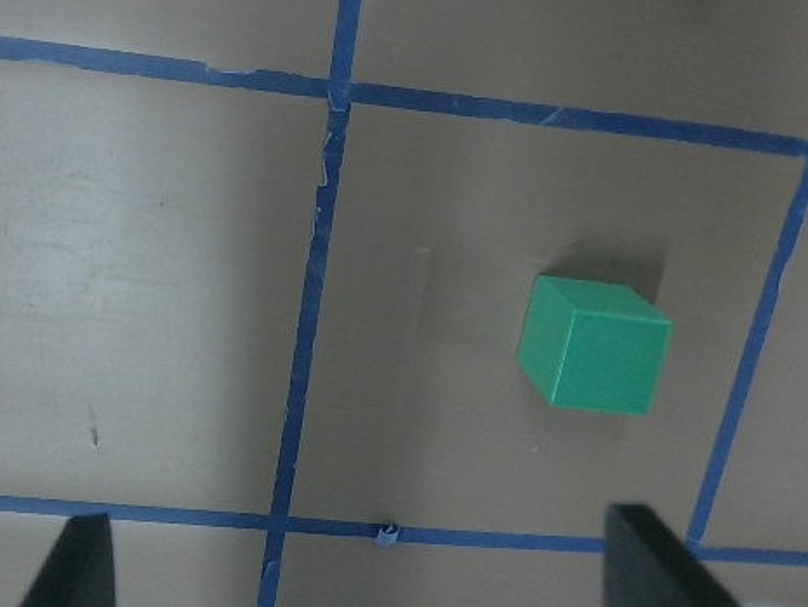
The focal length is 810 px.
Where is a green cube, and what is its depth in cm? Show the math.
Position in the image: (595, 340)
Edges: (521, 335), (664, 356)
Apparent size = √((664 − 521)² + (356 − 335)²) = 145 px
True size ≈ 6.8 cm
Distance from the camera = focal length × true size / apparent size = 810 × 6.8 / 145 = 38.0 cm
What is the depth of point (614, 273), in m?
0.414
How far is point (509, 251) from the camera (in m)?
0.408
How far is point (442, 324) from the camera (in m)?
0.418
